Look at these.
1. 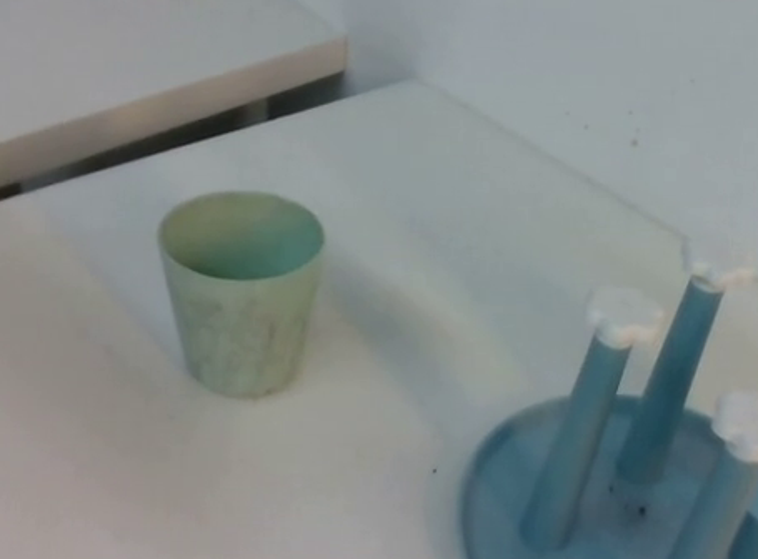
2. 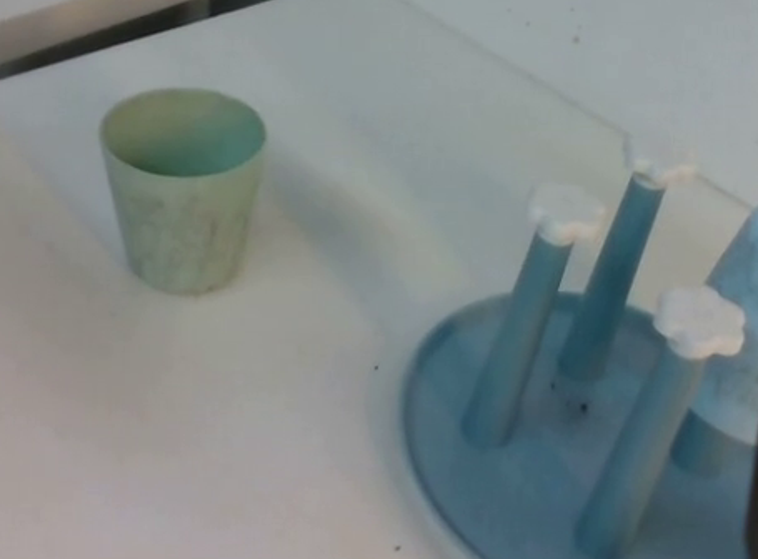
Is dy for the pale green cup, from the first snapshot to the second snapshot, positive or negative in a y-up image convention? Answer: Positive.
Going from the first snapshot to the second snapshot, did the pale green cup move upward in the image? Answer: Yes.
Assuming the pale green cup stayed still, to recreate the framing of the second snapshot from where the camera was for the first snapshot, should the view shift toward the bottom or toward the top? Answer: Toward the bottom.
